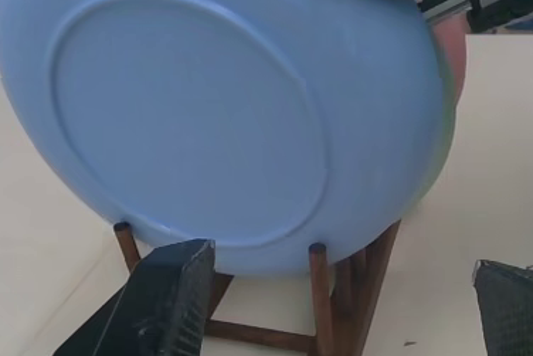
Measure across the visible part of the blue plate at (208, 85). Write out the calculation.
Physical size: about 15.8 cm
Endpoints: (4, 85), (441, 85)
Size in pixels = 441 - 4 = 437 px
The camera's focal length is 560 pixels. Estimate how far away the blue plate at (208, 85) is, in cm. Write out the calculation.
Depth = focal length * physical size / size in pixels = 560 * 15.8 / 437 = 20.2 cm
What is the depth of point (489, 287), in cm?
9.6
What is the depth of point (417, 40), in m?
0.181
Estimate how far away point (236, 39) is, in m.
0.171
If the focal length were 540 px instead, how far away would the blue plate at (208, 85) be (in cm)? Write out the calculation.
Depth = focal length * physical size / size in pixels = 540 * 15.8 / 437 = 19.5 cm
